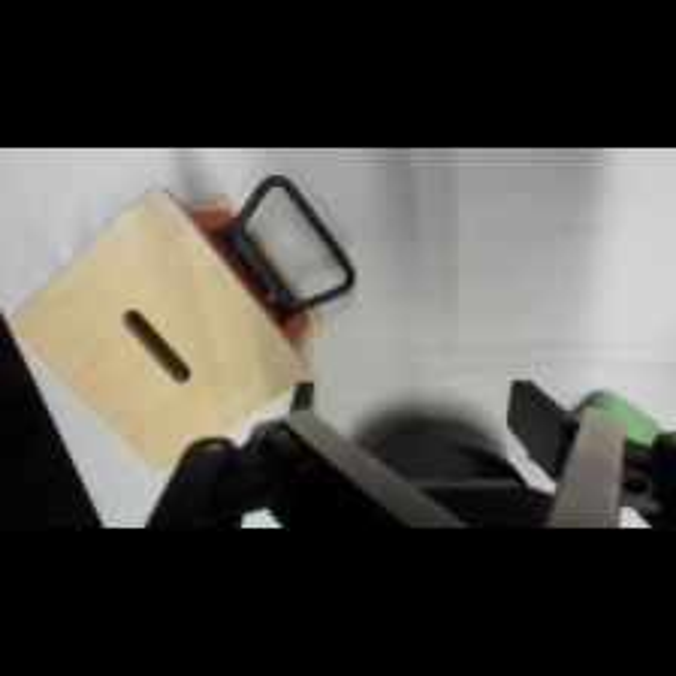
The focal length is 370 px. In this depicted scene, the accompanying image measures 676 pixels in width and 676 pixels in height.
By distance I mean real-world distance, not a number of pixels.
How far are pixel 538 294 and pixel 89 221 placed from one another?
0.410 metres

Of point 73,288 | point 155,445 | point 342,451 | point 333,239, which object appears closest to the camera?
point 342,451

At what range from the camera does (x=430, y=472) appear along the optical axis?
380 millimetres

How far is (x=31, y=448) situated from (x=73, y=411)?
0.074 metres

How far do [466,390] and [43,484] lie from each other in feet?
1.603

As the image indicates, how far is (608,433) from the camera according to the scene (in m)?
0.099

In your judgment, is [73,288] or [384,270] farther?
[384,270]

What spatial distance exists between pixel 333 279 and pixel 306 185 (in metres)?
0.082

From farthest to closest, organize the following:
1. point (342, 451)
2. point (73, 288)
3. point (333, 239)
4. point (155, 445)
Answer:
point (333, 239), point (155, 445), point (73, 288), point (342, 451)

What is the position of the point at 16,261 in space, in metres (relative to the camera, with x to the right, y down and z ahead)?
(-0.306, -0.078, 0.346)

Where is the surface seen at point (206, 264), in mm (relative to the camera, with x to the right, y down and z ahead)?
(-84, -50, 231)

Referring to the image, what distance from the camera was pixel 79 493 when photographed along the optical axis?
43.0 cm

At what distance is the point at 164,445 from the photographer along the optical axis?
27.7cm

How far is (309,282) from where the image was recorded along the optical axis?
0.333 metres

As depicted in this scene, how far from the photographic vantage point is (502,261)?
1.046 ft

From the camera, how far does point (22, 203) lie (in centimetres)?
32.8

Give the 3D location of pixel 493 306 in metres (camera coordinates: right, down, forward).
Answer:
(0.140, -0.033, 0.332)

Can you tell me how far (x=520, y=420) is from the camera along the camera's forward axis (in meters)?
0.136

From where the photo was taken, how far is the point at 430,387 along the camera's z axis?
1.187ft

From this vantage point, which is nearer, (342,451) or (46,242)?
(342,451)

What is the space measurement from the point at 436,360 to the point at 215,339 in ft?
0.677

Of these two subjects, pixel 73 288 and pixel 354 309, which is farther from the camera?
pixel 354 309

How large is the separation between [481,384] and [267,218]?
25.4 centimetres
